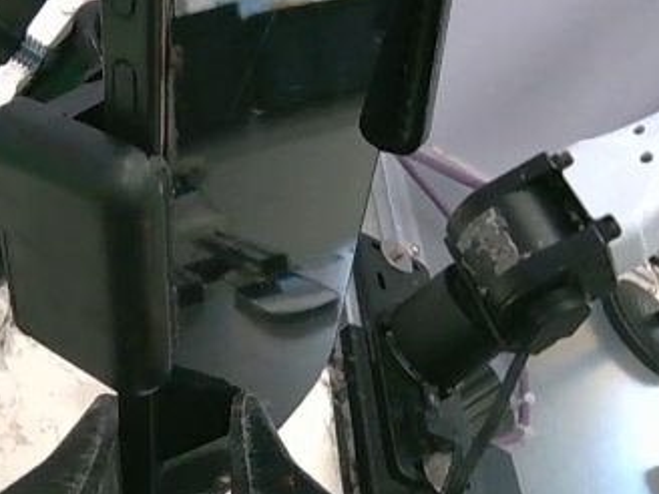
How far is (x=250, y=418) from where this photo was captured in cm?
12.5

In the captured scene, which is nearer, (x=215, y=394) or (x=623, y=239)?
(x=215, y=394)

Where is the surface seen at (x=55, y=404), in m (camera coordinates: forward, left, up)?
(0.321, 0.117, -0.067)

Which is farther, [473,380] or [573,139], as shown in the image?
[573,139]

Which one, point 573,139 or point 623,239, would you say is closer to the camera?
point 623,239

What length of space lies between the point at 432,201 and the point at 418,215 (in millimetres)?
42

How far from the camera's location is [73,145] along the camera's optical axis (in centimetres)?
8.4

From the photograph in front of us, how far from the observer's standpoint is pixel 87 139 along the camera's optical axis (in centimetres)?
8.4

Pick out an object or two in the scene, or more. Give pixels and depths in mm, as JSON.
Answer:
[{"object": "black phone stand", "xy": [79, 235], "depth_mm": 87}]

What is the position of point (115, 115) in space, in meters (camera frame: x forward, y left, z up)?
(0.084, 0.023, 0.014)

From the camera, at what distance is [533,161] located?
447 mm

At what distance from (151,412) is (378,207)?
1.708 feet

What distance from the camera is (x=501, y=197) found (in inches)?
17.52

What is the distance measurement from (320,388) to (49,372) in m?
0.17

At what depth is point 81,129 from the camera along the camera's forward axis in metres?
0.09

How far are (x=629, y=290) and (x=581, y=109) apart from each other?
0.19 meters

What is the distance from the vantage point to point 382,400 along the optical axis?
0.46 meters

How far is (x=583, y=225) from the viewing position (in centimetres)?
43.4
